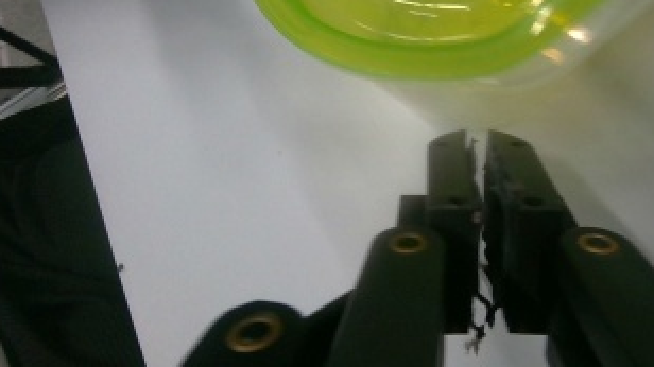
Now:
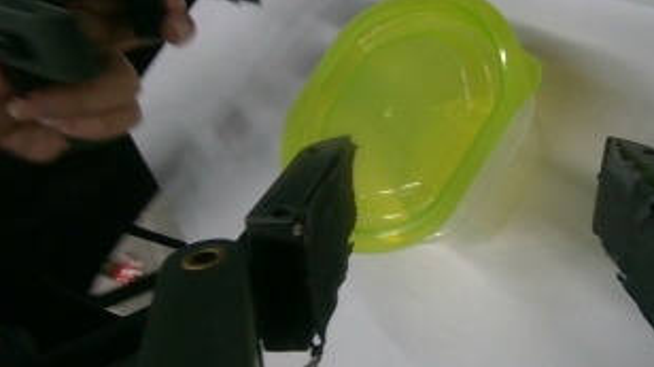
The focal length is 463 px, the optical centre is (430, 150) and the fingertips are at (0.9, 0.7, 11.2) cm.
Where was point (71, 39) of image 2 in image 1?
out of view
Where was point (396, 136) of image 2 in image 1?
out of view
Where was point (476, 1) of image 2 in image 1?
out of view
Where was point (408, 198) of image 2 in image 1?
[423, 21]
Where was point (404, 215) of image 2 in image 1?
[399, 37]
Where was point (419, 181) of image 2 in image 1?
[465, 5]
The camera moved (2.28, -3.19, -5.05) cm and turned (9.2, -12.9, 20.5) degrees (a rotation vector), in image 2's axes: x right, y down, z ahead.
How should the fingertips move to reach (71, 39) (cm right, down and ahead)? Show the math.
Match in image 1: out of view, so can't triangulate
Estimated depth ≈ 14.1 cm
Right of the camera ≈ -11.1 cm
Down from the camera ≈ -3.4 cm
Offset = (right, down, depth) − fingertips = (-11.1, -3.4, 14.1) − (0.9, 0.7, 11.2) = (-12.0, -4.1, 2.9) cm
Would the fingertips close on that exact spot? no
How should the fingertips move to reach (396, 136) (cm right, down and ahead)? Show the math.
Match in image 1: out of view, so can't triangulate
Estimated depth ≈ 16.8 cm
Right of the camera = (x − centre x) × depth ÷ focal length = (396 − 430) × 16.8 ÷ 463 = -1.2 cm
Down from the camera = (y − centre y) × depth ÷ focal length = (136 − 150) × 16.8 ÷ 463 = -0.5 cm
Offset = (right, down, depth) − fingertips = (-1.2, -0.5, 16.8) − (0.9, 0.7, 11.2) = (-2.1, -1.2, 5.6) cm
Would the fingertips close on that exact spot? no
